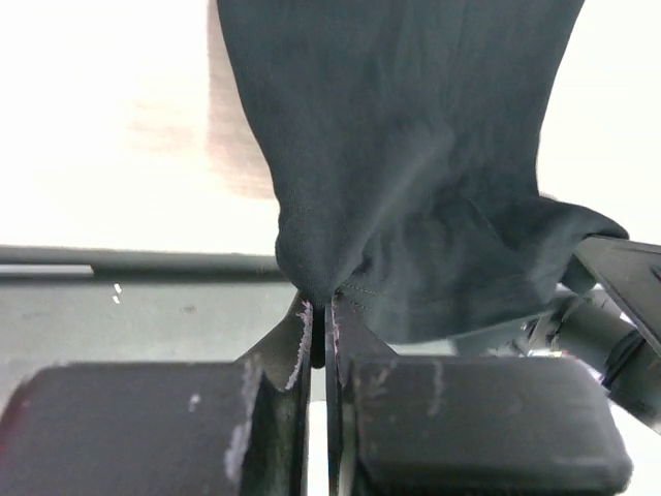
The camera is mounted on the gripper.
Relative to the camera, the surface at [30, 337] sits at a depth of 21 cm.
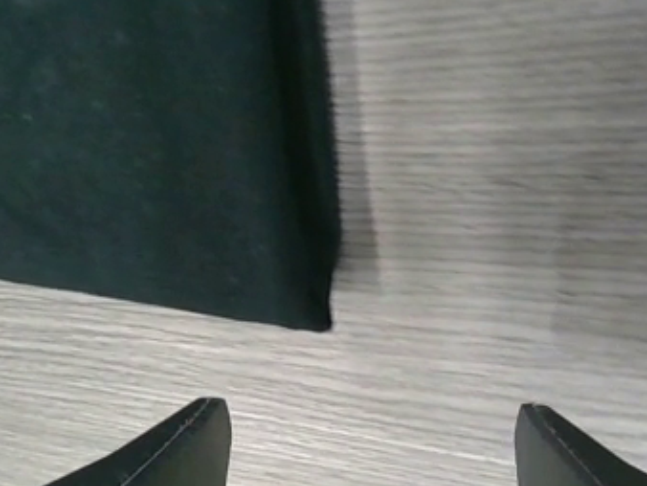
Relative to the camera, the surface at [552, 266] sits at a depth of 16 cm.
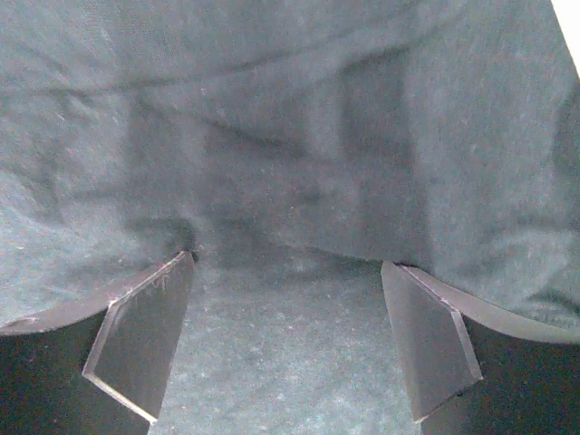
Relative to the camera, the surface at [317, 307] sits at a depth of 16 cm.
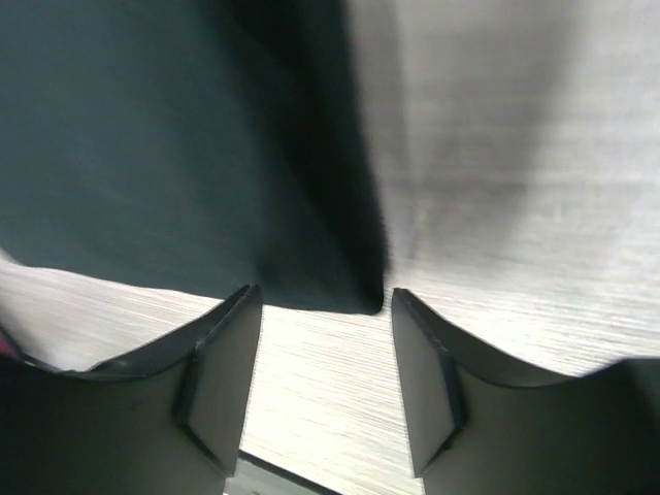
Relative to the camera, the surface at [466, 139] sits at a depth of 12 cm.
